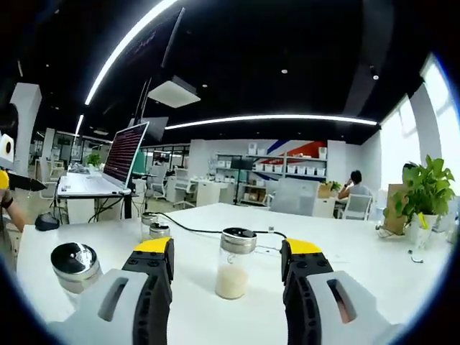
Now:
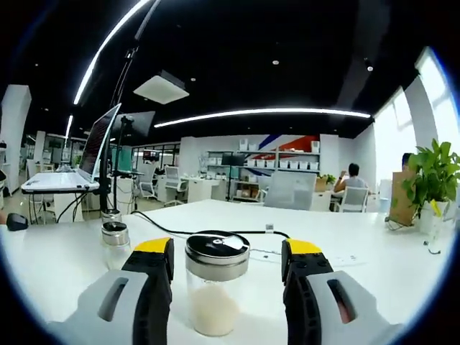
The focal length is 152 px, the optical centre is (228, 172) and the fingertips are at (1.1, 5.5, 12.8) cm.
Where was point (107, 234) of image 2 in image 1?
[154, 231]
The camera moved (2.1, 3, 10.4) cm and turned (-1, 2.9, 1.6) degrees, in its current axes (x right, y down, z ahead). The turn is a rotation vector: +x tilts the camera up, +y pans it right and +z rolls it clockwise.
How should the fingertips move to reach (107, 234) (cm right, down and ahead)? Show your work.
In image 1: (154, 231)
Lens distortion: too large to triangulate
Depth by eye ≈ 15.0 cm
Right of the camera ≈ -17.3 cm
Down from the camera ≈ 8.9 cm
From the fingertips = (right, down, depth) − fingertips = (-17.3, 8.9, 15.0) − (1.1, 5.5, 12.8) = (-18.4, 3.4, 2.2) cm
Between the fingers? no
